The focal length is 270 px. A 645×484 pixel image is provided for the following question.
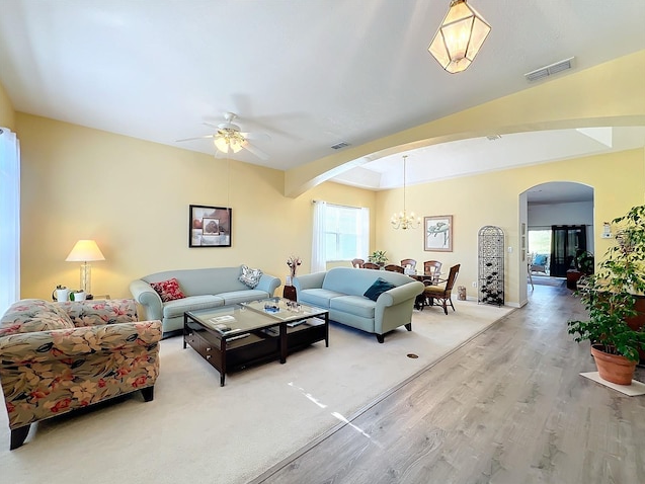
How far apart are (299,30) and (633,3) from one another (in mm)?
2271

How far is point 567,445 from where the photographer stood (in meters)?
1.88

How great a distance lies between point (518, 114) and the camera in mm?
2864

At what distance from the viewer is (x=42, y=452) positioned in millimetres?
1780

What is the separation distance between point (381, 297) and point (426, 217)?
14.4 ft

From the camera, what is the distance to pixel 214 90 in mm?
2892

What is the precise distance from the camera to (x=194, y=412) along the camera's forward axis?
220 centimetres

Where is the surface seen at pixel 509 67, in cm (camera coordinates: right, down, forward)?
(171, -160, 242)

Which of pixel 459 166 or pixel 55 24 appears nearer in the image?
pixel 55 24

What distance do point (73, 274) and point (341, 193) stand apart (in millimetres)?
5928

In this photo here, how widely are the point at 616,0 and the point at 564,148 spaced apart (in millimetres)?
4198

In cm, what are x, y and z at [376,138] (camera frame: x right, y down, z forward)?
(85, -164, 419)

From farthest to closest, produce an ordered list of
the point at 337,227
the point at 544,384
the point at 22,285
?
the point at 337,227 → the point at 22,285 → the point at 544,384

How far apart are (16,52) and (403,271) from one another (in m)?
6.33

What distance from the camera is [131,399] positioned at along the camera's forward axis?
2.38 metres

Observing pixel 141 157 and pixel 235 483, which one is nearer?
pixel 235 483

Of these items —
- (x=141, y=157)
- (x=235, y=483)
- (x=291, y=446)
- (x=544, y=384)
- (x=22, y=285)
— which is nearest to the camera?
(x=235, y=483)

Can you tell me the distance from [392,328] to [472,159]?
466cm

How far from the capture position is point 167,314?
378 cm

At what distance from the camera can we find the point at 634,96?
2298mm

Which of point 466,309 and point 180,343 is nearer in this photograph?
point 180,343

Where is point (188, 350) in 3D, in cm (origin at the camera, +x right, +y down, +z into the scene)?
(-172, 140, 343)

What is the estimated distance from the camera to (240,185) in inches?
219
